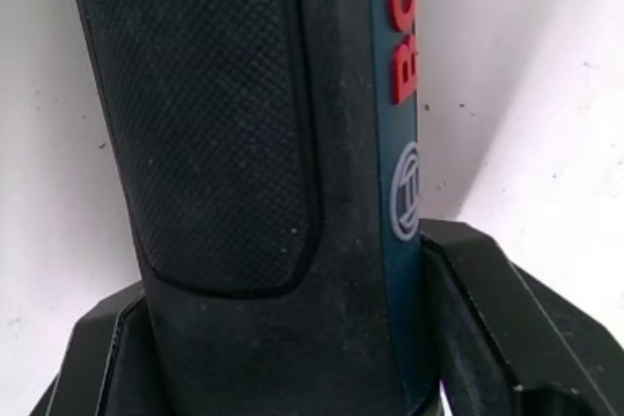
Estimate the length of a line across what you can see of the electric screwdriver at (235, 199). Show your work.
Physical size ≈ 3.3 cm
Opposite edges: (128, 205), (419, 189)
Size in pixels = √((419 - 128)² + (205 - 189)²) = 291 px
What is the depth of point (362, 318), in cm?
7.1
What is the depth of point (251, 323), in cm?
7.1
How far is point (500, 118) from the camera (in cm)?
9.8
